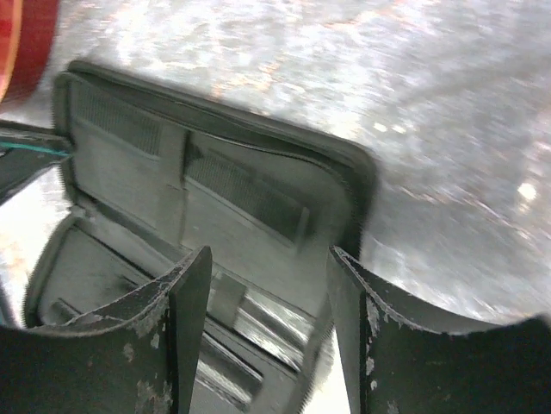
<question>Check whether the distance from the camera to the spot at pixel 166,47 exceeds 0.088 m.</question>
<answer>Yes.</answer>
<question>I'd like the distance from the camera to the spot at pixel 257,372.</question>
<answer>0.192 m.</answer>
<question>which is nearer, the spot at pixel 83,329 or the spot at pixel 495,253</question>
<answer>The spot at pixel 83,329.</answer>
<question>I'd like to know the distance between the spot at pixel 394,116 and the spot at pixel 151,127.</question>
<answer>0.129 m.</answer>
